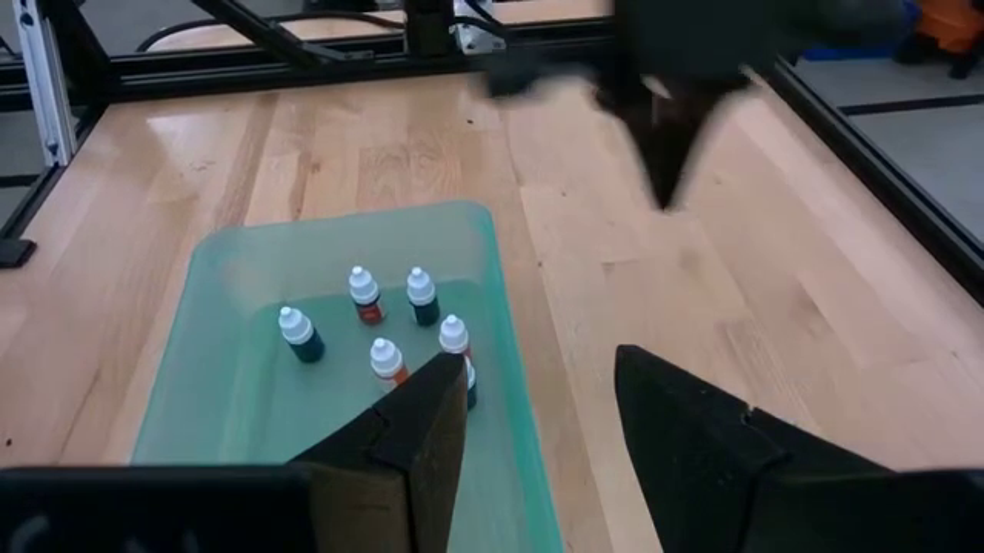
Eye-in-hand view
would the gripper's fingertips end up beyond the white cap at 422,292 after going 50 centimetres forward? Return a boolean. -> True
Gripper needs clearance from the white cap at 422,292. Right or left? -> right
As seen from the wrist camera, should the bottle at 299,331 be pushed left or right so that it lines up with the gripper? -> right
